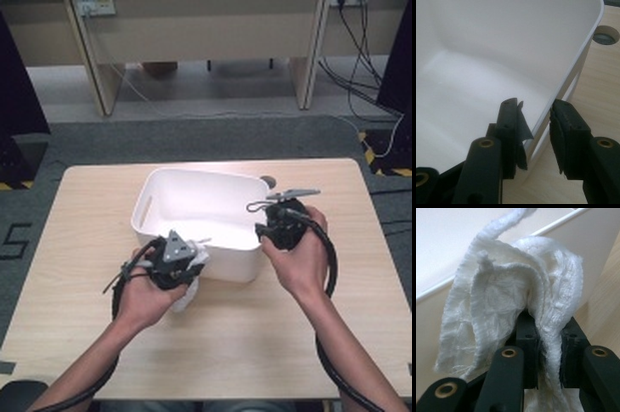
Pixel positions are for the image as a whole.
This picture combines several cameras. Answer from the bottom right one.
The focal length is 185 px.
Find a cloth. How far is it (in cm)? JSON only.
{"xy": [509, 293], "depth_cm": 8.9}
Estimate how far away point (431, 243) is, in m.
0.25
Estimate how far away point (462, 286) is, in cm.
8.5
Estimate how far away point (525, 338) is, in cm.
7.8
